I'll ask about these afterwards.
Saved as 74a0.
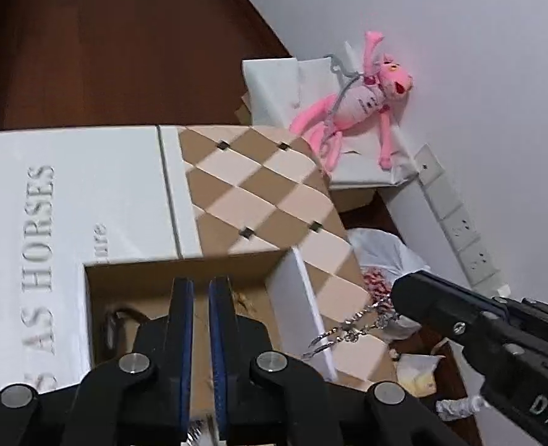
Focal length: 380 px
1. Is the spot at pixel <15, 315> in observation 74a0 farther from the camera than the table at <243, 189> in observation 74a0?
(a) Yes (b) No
b
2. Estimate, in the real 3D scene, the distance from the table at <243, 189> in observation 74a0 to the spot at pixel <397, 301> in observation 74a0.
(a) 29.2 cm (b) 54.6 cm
a
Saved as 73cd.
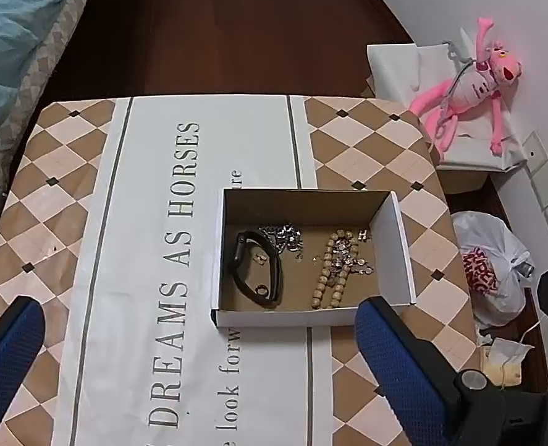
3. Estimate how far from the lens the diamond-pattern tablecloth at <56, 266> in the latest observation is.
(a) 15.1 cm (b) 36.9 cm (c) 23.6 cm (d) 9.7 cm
b
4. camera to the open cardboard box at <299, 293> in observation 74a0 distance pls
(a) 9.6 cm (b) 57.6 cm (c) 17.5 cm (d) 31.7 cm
d
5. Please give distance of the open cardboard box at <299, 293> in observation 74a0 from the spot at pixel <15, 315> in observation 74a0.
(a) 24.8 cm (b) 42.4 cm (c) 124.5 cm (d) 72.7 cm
a
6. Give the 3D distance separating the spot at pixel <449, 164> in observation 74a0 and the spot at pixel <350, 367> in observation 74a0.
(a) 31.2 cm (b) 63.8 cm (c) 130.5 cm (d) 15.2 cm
b
